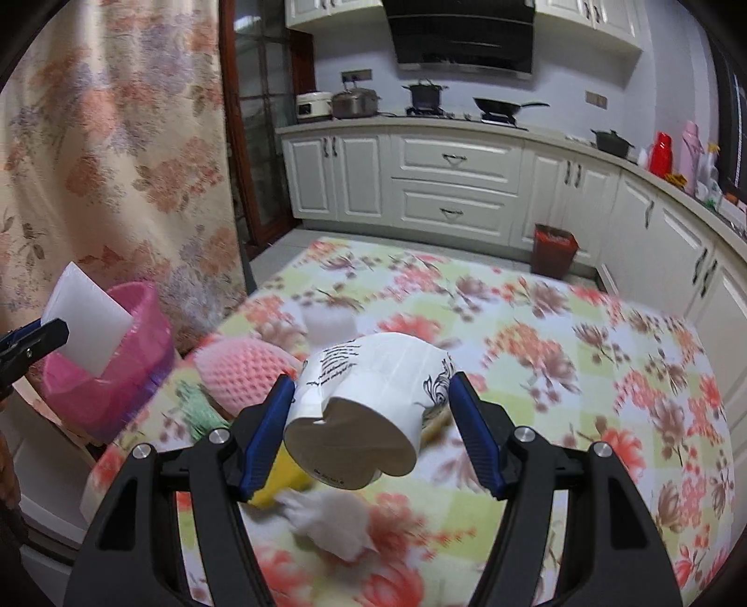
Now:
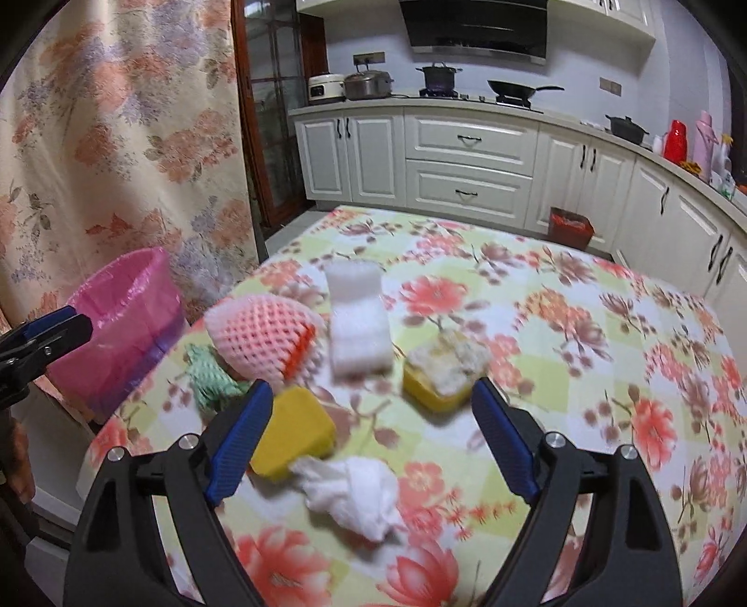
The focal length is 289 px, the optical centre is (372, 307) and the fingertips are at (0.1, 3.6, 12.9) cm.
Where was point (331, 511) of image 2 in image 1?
[311, 534]
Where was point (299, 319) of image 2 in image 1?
[279, 365]
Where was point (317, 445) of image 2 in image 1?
[297, 479]
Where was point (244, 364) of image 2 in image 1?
[232, 406]
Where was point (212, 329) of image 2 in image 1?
[201, 371]
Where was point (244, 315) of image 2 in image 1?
[230, 360]
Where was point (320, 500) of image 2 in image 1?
[302, 525]
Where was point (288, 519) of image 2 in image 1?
[275, 541]
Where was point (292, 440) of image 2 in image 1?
[277, 473]
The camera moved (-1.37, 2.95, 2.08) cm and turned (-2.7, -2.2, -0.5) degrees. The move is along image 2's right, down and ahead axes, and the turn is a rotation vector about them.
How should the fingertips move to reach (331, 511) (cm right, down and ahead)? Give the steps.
Match in image 1: (311, 534)
Lens distortion: too large to triangulate
Depth ≈ 13.7 cm
Right of the camera ≈ -2.4 cm
Down from the camera ≈ 11.9 cm
Offset = (right, down, depth) - fingertips = (-2.4, 11.9, 13.7) - (0.1, 3.6, 12.9) = (-2.5, 8.3, 0.8) cm
Between the fingers? no
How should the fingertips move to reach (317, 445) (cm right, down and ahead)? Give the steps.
Match in image 1: (297, 479)
Lens distortion: too large to triangulate
Depth ≈ 17.4 cm
Right of the camera ≈ -3.6 cm
Down from the camera ≈ 9.1 cm
Offset = (right, down, depth) - fingertips = (-3.6, 9.1, 17.4) - (0.1, 3.6, 12.9) = (-3.7, 5.5, 4.5) cm
Between the fingers? no
